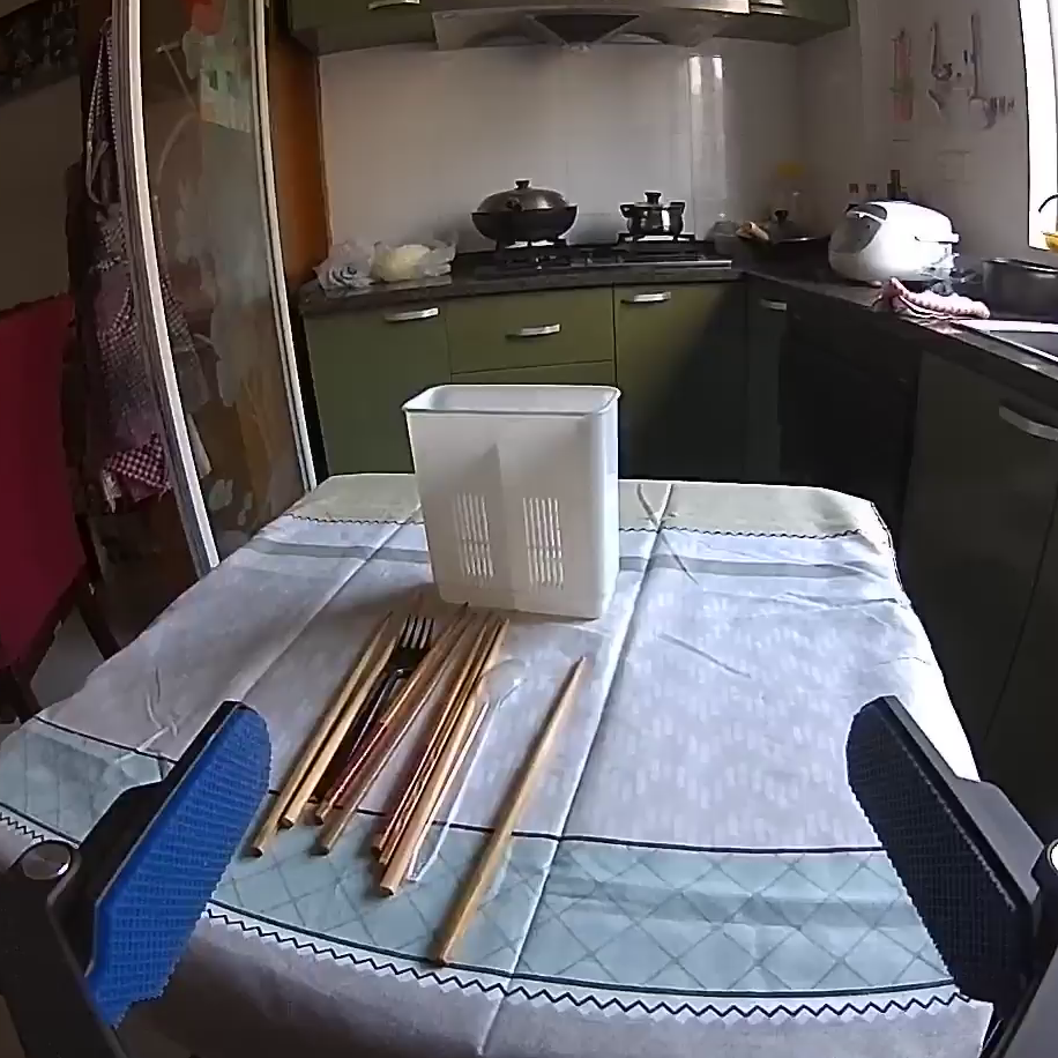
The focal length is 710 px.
Cutting away the image from the top down, is the white plastic utensil caddy near <513, 466> gone before the wooden chopstick near <475, 887>? Answer: Yes
If the photo were a map with north at the top, would the white plastic utensil caddy near <513, 466> be north of the wooden chopstick near <475, 887>? Answer: Yes
